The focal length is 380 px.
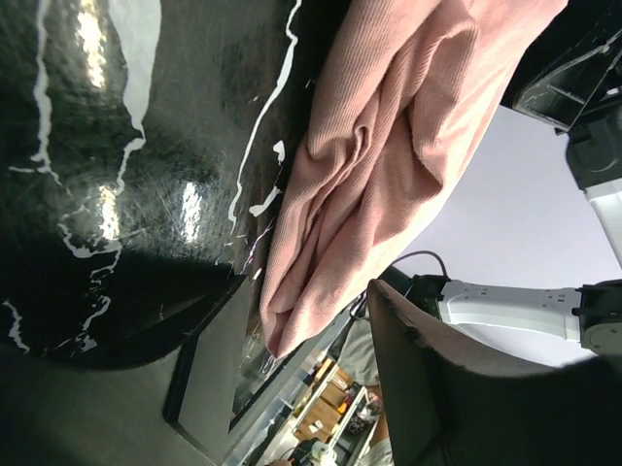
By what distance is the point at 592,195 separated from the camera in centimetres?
41.0

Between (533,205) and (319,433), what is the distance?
352.3 cm

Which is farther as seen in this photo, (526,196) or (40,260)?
(526,196)

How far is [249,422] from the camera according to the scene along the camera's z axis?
47.1cm

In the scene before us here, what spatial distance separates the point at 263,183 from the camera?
0.405 ft

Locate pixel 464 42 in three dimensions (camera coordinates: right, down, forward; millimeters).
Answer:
(41, -52, 100)

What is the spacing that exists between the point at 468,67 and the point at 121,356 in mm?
111

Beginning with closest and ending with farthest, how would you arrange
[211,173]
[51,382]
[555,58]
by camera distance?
[51,382]
[211,173]
[555,58]

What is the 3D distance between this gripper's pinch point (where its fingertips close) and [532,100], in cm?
24.2

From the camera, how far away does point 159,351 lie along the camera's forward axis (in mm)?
74

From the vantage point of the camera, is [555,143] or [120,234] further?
[555,143]

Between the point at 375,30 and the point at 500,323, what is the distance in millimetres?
581

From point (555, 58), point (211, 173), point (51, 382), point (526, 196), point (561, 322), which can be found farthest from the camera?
point (526, 196)

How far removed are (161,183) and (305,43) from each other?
0.051m

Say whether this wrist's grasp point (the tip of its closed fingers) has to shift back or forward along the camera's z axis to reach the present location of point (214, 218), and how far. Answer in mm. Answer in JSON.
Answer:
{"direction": "back", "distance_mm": 40}

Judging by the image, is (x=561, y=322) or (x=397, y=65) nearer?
(x=397, y=65)

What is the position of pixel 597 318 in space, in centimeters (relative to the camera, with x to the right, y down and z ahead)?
(36.4, 10.5, 47.9)

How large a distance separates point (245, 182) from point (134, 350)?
0.186 feet

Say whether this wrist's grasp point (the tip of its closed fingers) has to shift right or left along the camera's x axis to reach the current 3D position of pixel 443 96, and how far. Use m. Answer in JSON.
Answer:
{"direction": "right", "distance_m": 0.040}

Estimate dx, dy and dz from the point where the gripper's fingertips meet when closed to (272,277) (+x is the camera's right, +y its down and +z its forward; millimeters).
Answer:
(-16, -1, 20)

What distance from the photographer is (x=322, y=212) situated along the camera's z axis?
0.513ft

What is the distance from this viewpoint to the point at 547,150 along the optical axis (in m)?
0.711

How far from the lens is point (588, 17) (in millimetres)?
289

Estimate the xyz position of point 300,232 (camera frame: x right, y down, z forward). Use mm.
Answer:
(-5, -2, 157)

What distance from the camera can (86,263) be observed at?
0.076 meters

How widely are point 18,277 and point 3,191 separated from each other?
1.8 cm

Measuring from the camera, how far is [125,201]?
0.075 metres
